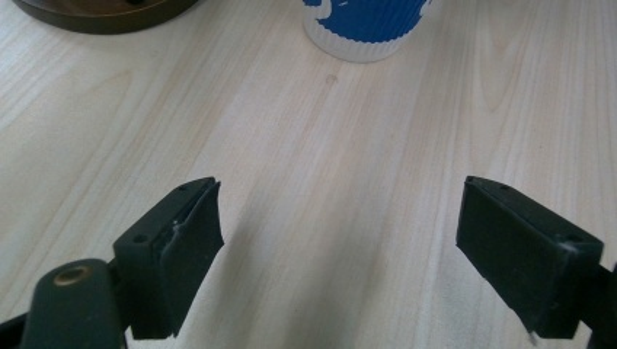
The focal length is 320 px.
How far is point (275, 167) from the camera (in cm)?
13.4
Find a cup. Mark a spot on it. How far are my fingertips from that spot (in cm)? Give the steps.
Where the fingertips would meet: at (335, 195), depth ~ 11.4 cm
Cup: at (358, 29), depth ~ 13.9 cm
Forward = object depth - fingertip depth = 13.9 - 11.4 = 2.5 cm
Right of the fingertips ~ 1.2 cm
Down from the fingertips ~ -7.2 cm
Total distance = sqrt(forward**2 + right**2 + down**2) = sqrt(2.5**2 + 1.2**2 + (-7.2)**2) = 7.7 cm
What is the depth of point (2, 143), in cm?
12.6
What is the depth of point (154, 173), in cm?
12.8
